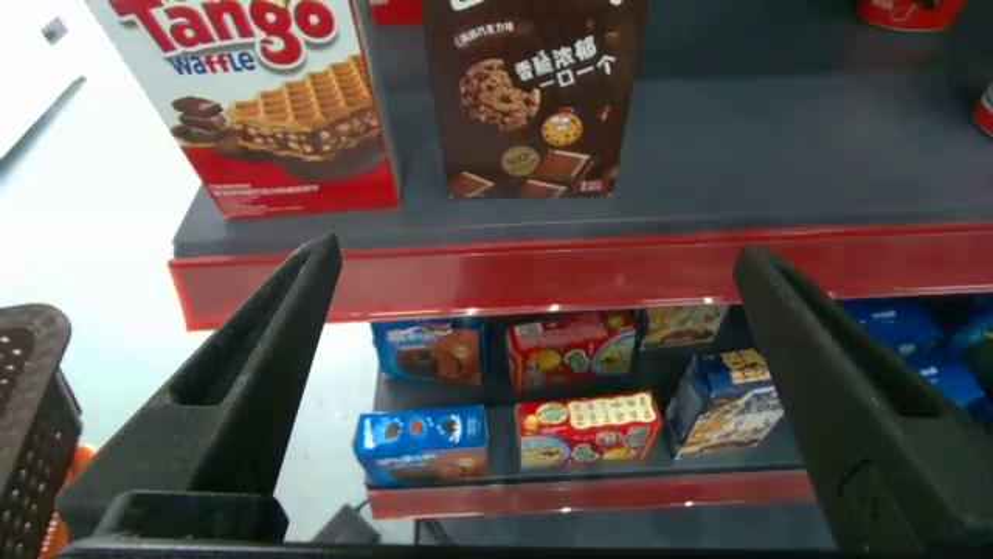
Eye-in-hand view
Physically, the red box at (591, 429) is about 0.15 m in length.
The dark woven basket at (39, 409) lies at a distance from the brown cookie box at (532, 56) of about 0.35 m.
The distance from the camera to the dark woven basket at (39, 409) is 0.30 m.
The distance between the camera and the brown cookie box at (532, 56) comes out to 0.22 m.
